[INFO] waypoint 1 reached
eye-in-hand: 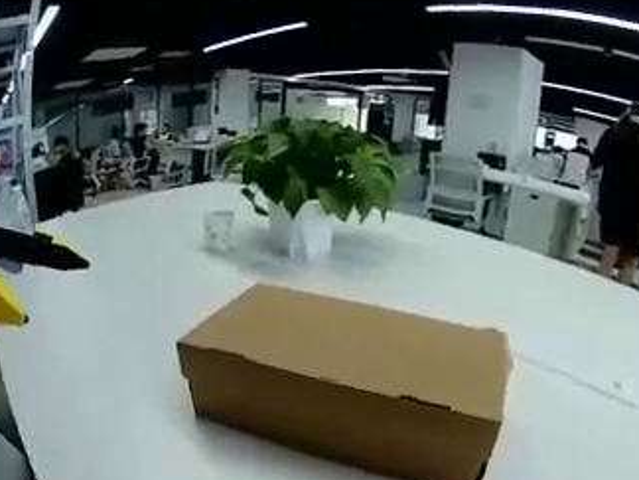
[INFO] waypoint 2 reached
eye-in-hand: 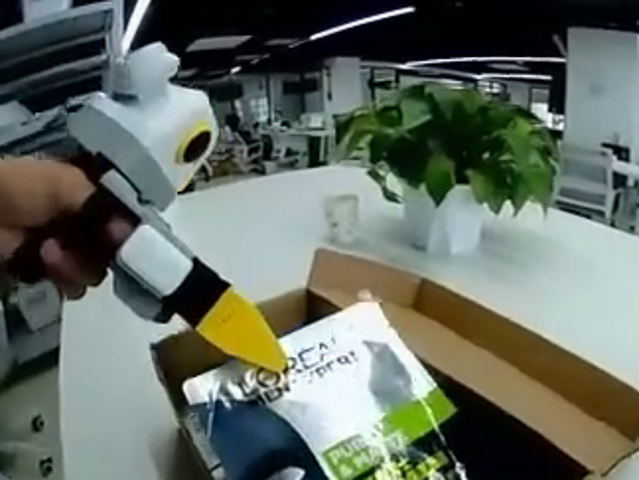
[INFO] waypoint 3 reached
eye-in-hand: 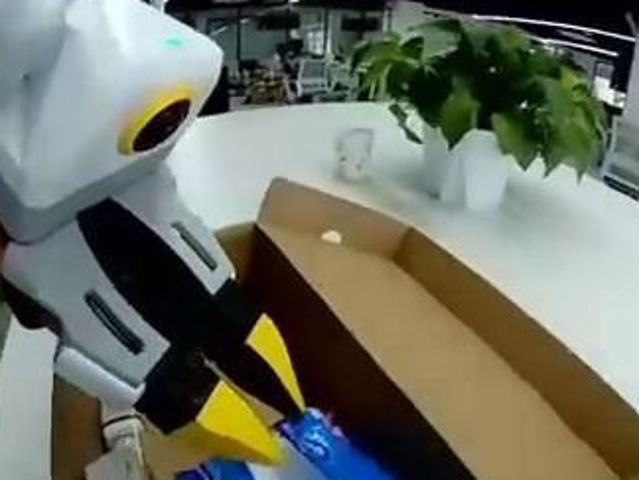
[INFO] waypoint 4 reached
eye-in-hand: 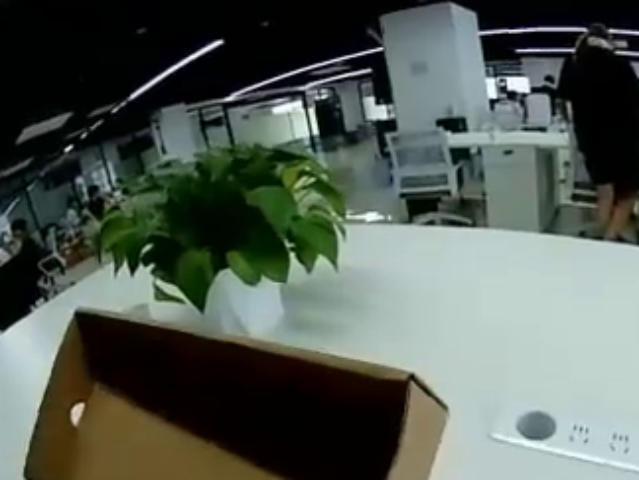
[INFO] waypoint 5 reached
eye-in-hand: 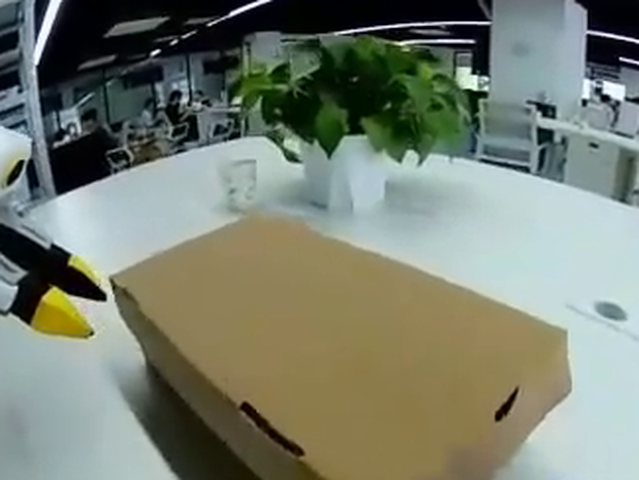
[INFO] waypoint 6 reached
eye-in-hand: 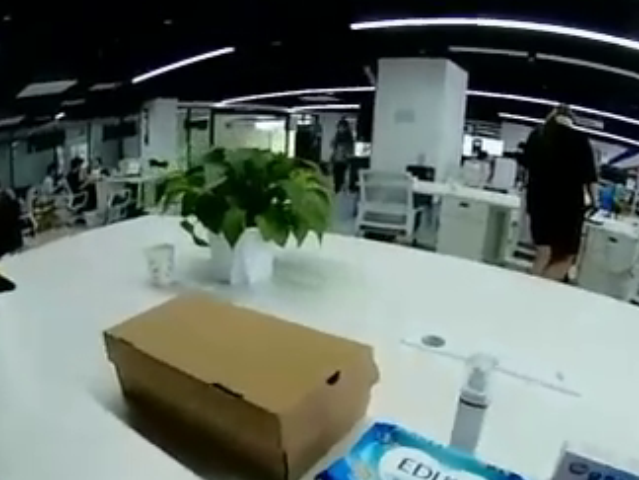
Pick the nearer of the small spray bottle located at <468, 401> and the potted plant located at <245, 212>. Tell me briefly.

It looks like the small spray bottle is nearer.

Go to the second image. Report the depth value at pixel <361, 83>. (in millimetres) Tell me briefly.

That's 6857 mm.

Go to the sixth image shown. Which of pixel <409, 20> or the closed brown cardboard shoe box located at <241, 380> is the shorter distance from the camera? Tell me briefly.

The closed brown cardboard shoe box located at <241, 380>, by the look of it.

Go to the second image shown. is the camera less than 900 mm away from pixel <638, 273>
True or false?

True

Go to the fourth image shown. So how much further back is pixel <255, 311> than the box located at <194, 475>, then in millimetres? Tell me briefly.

Pixel <255, 311> sits 434 mm further back.

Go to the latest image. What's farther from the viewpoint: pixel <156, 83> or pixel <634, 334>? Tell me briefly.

Pixel <156, 83> is deeper.

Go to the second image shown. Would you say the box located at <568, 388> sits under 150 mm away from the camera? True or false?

False

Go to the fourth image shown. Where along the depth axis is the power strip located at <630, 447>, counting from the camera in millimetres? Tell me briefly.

The depth is 266 mm.

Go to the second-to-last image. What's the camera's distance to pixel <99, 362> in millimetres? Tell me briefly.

It's 357 mm away.

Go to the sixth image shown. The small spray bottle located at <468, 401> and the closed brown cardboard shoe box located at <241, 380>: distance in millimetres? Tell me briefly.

Looks like 209 mm.

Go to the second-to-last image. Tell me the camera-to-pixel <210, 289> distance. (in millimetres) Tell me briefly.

Approximately 267 mm.

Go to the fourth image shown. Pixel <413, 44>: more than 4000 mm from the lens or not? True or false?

True

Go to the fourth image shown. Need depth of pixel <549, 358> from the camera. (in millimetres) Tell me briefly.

Pixel <549, 358> sits about 424 mm away.

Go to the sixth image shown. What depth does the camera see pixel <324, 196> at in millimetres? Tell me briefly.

Depth: 948 mm.

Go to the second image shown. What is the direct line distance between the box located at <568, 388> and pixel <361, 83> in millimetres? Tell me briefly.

Estimated: 7163 mm.

